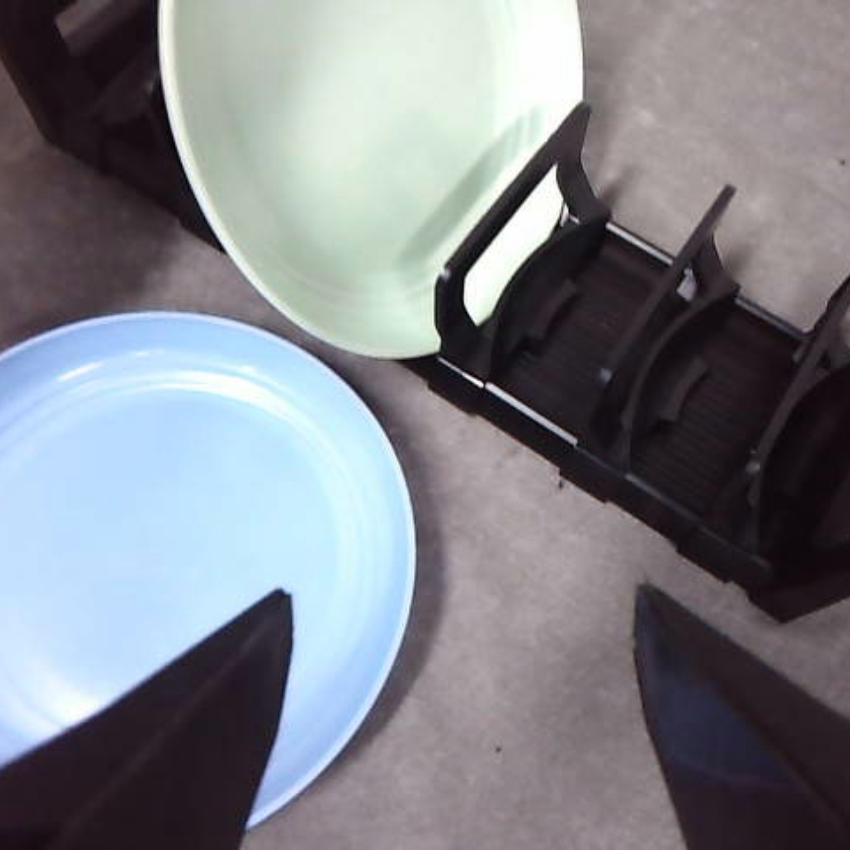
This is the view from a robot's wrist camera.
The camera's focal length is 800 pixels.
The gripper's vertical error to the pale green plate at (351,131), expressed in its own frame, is 2.6 inches up.
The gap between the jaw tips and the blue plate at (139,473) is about 9.3 inches.
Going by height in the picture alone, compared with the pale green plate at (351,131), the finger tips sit lower.
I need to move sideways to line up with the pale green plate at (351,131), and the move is 1.7 inches left.
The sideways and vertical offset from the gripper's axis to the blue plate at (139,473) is 5.1 inches left and 2.5 inches down.
